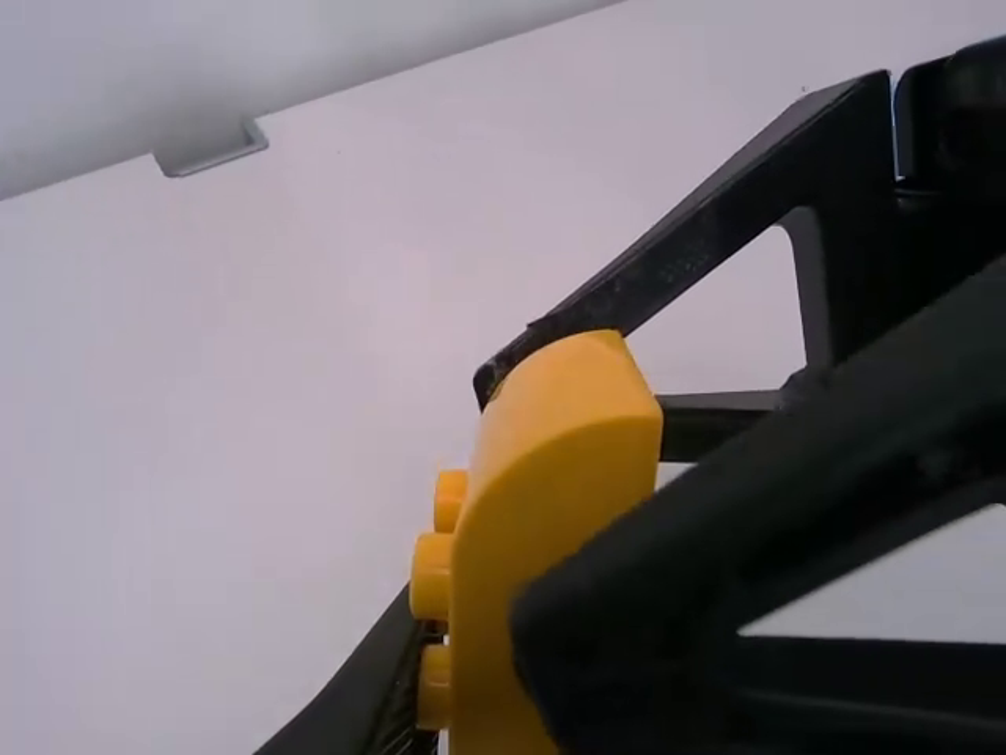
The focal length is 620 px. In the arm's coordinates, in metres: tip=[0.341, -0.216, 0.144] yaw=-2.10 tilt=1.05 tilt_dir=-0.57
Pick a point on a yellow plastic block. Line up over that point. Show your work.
Yellow plastic block: pixel (550, 474)
Spot straight below the gripper: (519, 606)
Offset right in the image ≈ 0.000 m
Offset up in the image ≈ 0.002 m
Image right, in the arm's axes = (cos(yaw), sin(yaw)) = (cos(-2.10), sin(-2.10)) = (-0.505, -0.863)
Image up, in the arm's axes = (-sin(yaw), cos(yaw)) = (0.863, -0.505)
Move = offset right * image right + offset up * image up = 0.000 * (-0.505, -0.863) + 0.002 * (0.863, -0.505) = (0.002, -0.001) m
Target = tip + move = (0.341, -0.216) + (0.002, -0.001) = (0.343, -0.217) m
Length of the move = sqrt(0.002^2 + (-0.001)^2) = 0.002 m
Lined up to begin with (within 0.02 m)? 0.002 < 0.02, so yes
